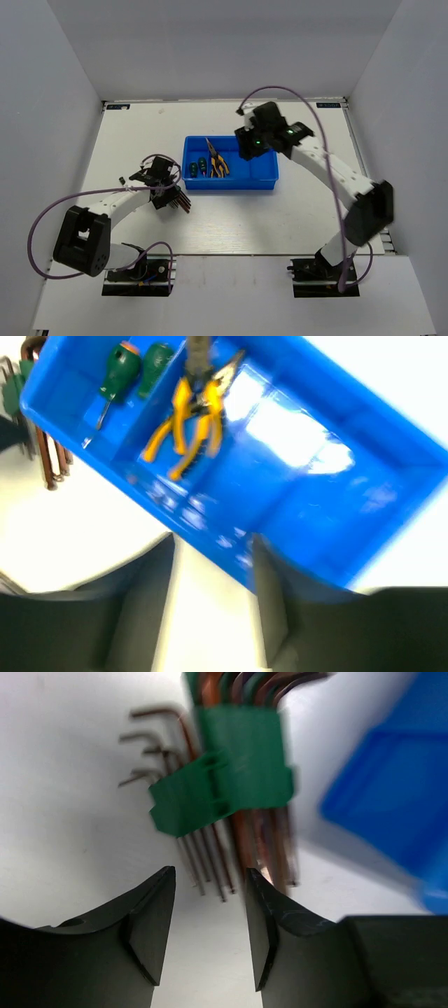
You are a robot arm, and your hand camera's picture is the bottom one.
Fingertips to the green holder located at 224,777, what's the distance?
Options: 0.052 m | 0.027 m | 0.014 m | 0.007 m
0.052 m

